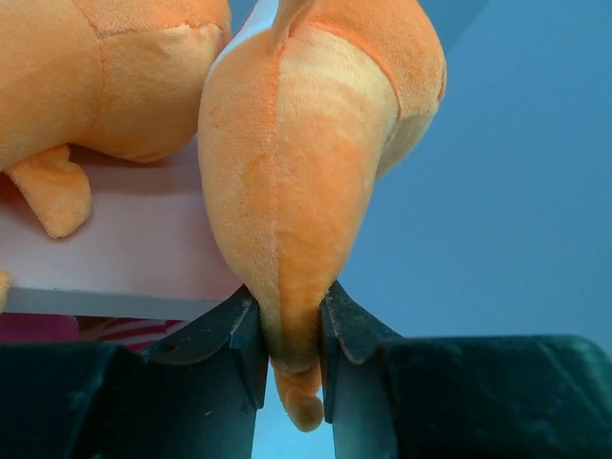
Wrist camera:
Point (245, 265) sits 112 millimeters from the camera.
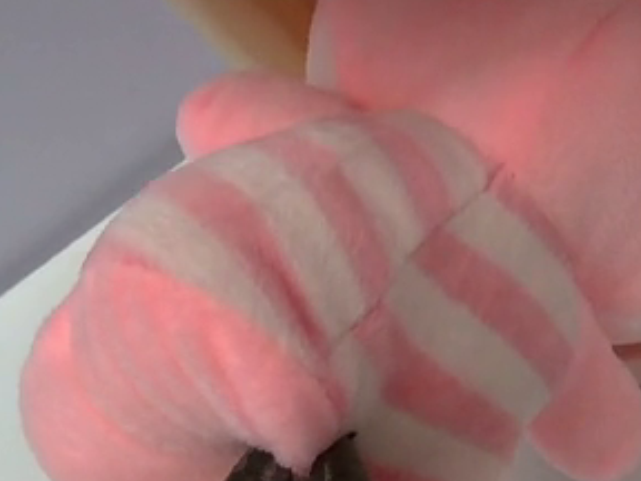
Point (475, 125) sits 164 millimeters from the camera.
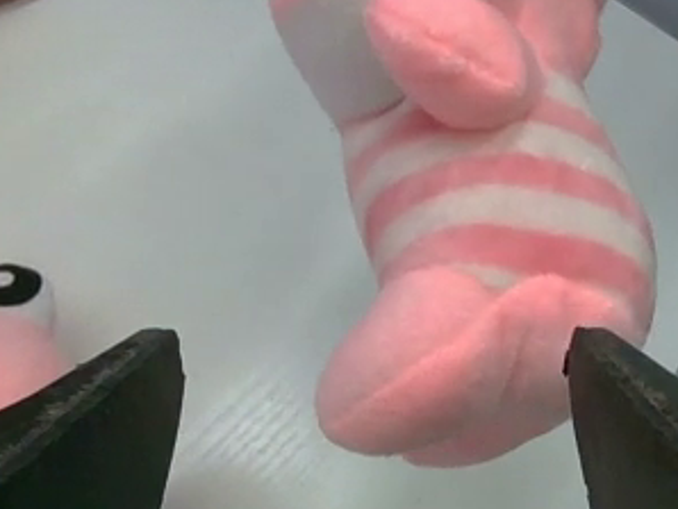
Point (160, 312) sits 426 millimeters from the camera.
